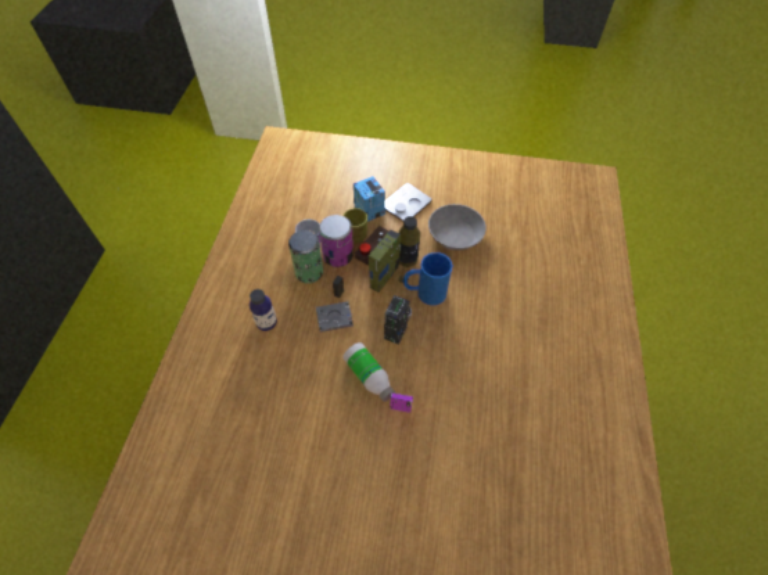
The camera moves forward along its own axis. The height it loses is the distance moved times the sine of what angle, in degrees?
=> 56°.
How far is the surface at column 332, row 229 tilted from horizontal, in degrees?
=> 1°.
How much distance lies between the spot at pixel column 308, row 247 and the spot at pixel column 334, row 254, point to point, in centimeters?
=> 9.0 centimetres.
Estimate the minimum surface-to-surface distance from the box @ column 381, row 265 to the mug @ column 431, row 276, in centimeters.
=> 4.7 centimetres.
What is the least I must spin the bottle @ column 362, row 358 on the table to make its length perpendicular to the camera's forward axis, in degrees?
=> 53°.
